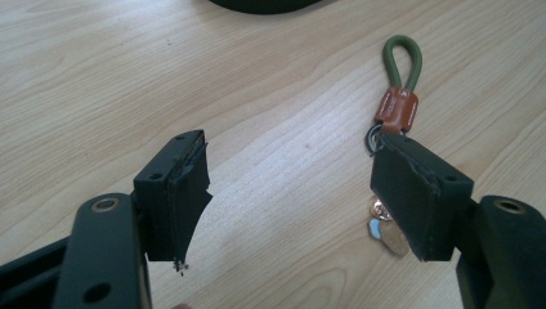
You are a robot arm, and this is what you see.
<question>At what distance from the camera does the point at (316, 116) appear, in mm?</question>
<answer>207 millimetres</answer>
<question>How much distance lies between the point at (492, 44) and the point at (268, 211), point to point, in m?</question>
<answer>0.259 metres</answer>
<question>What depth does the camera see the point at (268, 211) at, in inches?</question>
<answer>6.9 inches</answer>
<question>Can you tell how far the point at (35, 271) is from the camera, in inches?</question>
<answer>2.5 inches</answer>
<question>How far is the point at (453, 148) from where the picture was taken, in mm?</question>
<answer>206 millimetres</answer>
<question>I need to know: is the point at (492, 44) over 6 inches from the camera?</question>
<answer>yes</answer>
